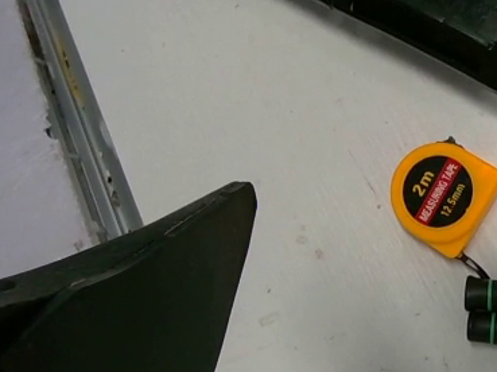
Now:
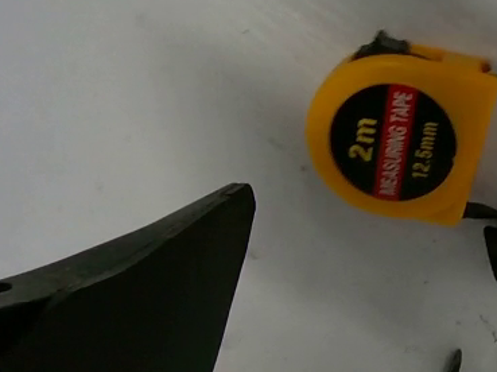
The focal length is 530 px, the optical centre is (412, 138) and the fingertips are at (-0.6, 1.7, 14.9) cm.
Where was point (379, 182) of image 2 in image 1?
[421, 211]
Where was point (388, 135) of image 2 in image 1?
[437, 185]
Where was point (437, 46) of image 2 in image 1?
[478, 156]
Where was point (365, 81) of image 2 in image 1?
[436, 152]
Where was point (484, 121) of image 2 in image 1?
[489, 193]
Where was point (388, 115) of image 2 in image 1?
[441, 173]
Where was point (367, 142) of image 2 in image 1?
[424, 185]
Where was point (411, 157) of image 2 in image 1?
[444, 201]
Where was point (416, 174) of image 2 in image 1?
[443, 212]
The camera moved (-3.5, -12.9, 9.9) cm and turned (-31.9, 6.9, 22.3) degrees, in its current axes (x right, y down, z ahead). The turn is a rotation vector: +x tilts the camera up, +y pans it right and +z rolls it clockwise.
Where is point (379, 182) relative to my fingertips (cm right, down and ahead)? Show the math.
Same point in image 1: (421, 211)
Lens distortion: small
Corrected for the turn = (421, 211) rotated by (31.9, -6.9, -22.3) degrees = (323, -87)
Disparity in y = -87 - 182 = -269 px
Pixels from centre = -87 - 138 = -225 px
Depth = (focal length * move down - pixels from centre * move ahead) / disparity = (530 * (-12.9) - (-225) * 9.9) / (-269) = (-6837 - (-2227.5)) / (-269) = -4609.5 / (-269) = 17.1 cm
Right of the camera = (x - centre x) * depth / focal length = (379 - 412) * 17.1 / 530 = -1.1 cm
Down from the camera = (y - centre y) * depth / focal length = (182 - 138) * 17.1 / 530 = 1.4 cm
Offset = (right, down, depth) - fingertips = (-1.1, 1.4, 17.1) - (-0.6, 1.7, 14.9) = (-0.5, -0.3, 2.2) cm
Would the fingertips close on that exact spot? no
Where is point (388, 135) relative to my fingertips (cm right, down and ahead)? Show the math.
Same point in image 1: (437, 185)
Lens distortion: small
Corrected for the turn = (437, 185) rotated by (31.9, -6.9, -22.3) degrees = (327, -124)
Disparity in y = -124 - 135 = -259 px
Pixels from centre = -124 - 138 = -262 px
Depth = (focal length * move down - pixels from centre * move ahead) / disparity = (530 * (-12.9) - (-262) * 9.9) / (-259) = (-6837 - (-2593.8)) / (-259) = -4243.2 / (-259) = 16.4 cm
Right of the camera = (x - centre x) * depth / focal length = (388 - 412) * 16.4 / 530 = -0.7 cm
Down from the camera = (y - centre y) * depth / focal length = (135 - 138) * 16.4 / 530 = -0.1 cm
Offset = (right, down, depth) - fingertips = (-0.7, -0.1, 16.4) - (-0.6, 1.7, 14.9) = (-0.1, -1.8, 1.5) cm
Would the fingertips close on that exact spot? no
